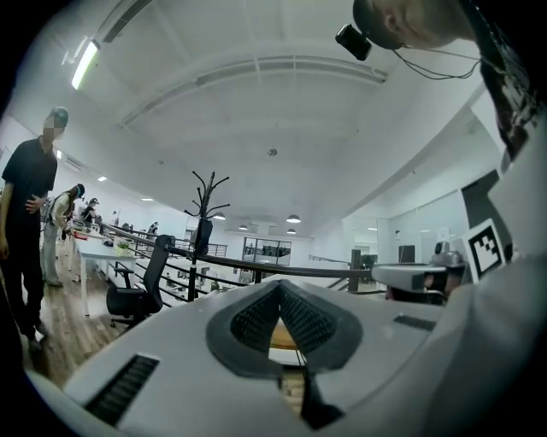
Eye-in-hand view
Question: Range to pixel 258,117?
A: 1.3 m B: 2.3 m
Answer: B

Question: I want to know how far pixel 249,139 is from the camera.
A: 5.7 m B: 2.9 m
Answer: B

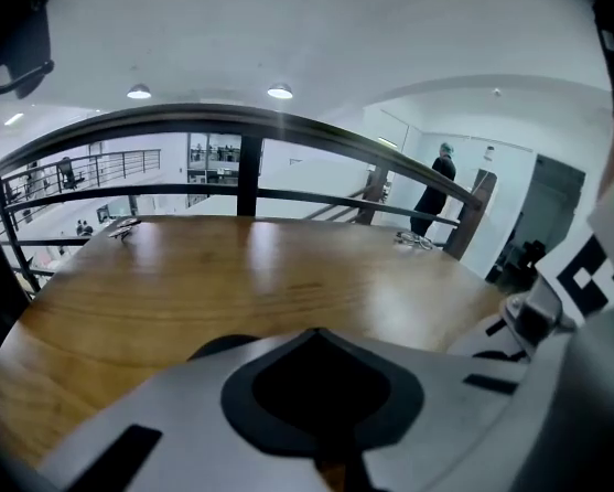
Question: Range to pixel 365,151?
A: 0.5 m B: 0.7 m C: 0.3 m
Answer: A

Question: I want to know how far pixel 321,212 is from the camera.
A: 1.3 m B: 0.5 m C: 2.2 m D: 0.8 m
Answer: C

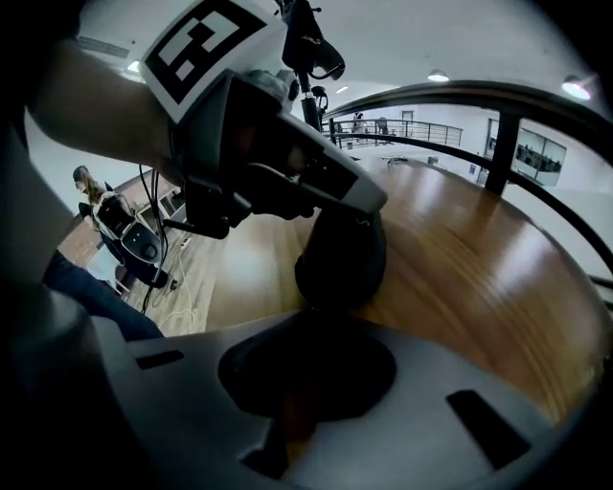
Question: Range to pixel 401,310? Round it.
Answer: 0.1 m

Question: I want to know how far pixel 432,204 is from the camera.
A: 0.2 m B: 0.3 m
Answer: A

